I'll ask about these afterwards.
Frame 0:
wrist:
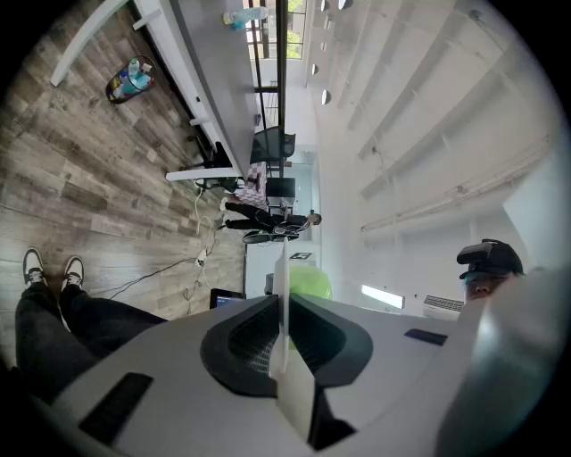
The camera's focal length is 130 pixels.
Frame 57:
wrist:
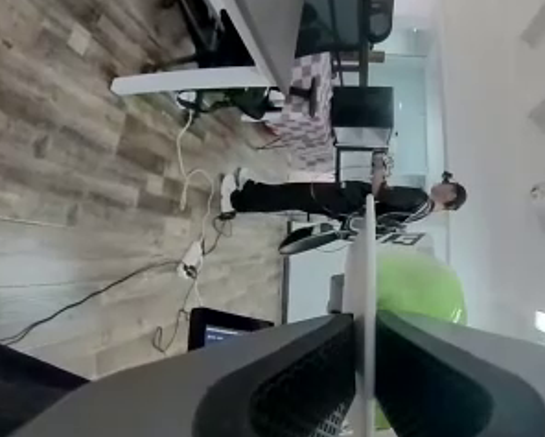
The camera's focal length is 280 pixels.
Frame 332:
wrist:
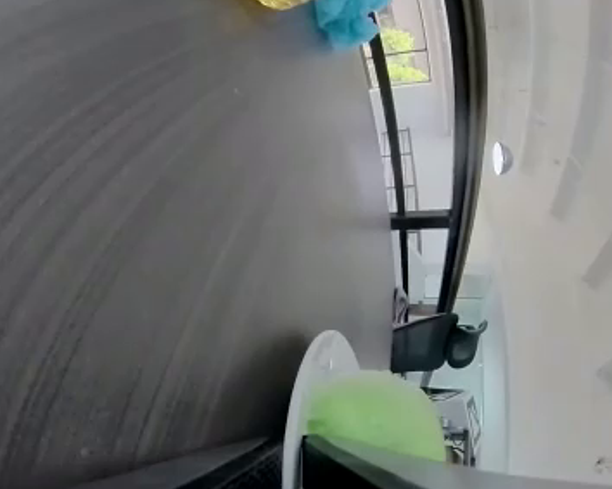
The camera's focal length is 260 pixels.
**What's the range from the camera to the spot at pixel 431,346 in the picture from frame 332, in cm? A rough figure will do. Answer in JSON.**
{"answer_cm": 94}

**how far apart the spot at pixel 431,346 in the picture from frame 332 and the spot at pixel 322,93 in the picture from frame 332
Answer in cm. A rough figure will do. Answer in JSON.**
{"answer_cm": 104}

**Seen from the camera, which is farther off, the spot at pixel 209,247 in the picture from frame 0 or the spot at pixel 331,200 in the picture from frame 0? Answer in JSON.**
{"answer": "spot at pixel 331,200 in the picture from frame 0"}

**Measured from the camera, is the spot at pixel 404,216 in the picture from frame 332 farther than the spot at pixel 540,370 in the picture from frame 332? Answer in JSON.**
{"answer": false}

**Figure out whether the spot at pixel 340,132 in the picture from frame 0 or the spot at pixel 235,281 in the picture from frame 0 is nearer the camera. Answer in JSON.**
{"answer": "spot at pixel 235,281 in the picture from frame 0"}

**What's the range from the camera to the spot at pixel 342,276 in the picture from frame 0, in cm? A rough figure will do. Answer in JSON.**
{"answer_cm": 380}

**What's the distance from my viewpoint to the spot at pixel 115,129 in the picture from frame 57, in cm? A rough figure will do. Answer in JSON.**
{"answer_cm": 102}

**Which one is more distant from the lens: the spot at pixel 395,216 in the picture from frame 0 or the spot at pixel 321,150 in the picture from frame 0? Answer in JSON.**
{"answer": "spot at pixel 321,150 in the picture from frame 0"}

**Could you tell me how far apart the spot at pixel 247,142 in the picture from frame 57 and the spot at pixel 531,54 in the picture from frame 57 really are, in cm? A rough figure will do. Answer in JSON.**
{"answer_cm": 364}

